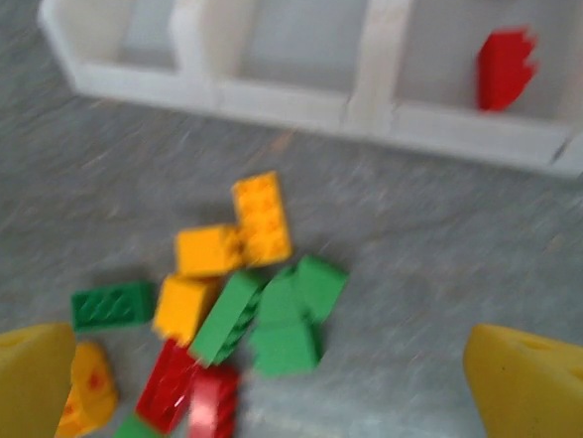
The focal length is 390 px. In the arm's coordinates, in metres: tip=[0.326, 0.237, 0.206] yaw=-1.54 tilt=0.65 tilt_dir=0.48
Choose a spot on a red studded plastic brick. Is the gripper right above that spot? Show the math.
Red studded plastic brick: at (213, 403)
Going straight down, the gripper lands at: (354, 278)
Gap right in the picture ≈ -0.093 m
Gap up in the picture ≈ -0.083 m
Picture right, in the arm's axes = (cos(yaw), sin(yaw)) = (cos(-1.54), sin(-1.54)) = (0.031, -1.000)
Picture up, in the arm's axes = (-sin(yaw), cos(yaw)) = (1.000, 0.031)
Move = gap right × picture right + gap up × picture up = -0.093 × (0.031, -1.000) + (-0.083) × (1.000, 0.031) = (-0.086, 0.090) m
Goal = tip + move = (0.326, 0.237) + (-0.086, 0.090) = (0.240, 0.327) m
Length of the move = √((-0.086)² + 0.090²) = 0.124 m
Lined up (within 0.02 m)? 0.124 ≥ 0.02, so no
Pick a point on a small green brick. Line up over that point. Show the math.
Small green brick: at (227, 323)
Going straight down, the gripper lands at: (354, 278)
Gap right in the picture ≈ -0.083 m
Gap up in the picture ≈ -0.029 m
Picture right, in the arm's axes = (cos(yaw), sin(yaw)) = (cos(-1.54), sin(-1.54)) = (0.031, -1.000)
Picture up, in the arm's axes = (-sin(yaw), cos(yaw)) = (1.000, 0.031)
Move = gap right × picture right + gap up × picture up = -0.083 × (0.031, -1.000) + (-0.029) × (1.000, 0.031) = (-0.032, 0.082) m
Goal = tip + move = (0.326, 0.237) + (-0.032, 0.082) = (0.294, 0.319) m
Length of the move = √((-0.032)² + 0.082²) = 0.088 m
Already lined up (within 0.02 m)? 0.088 ≥ 0.02, so no
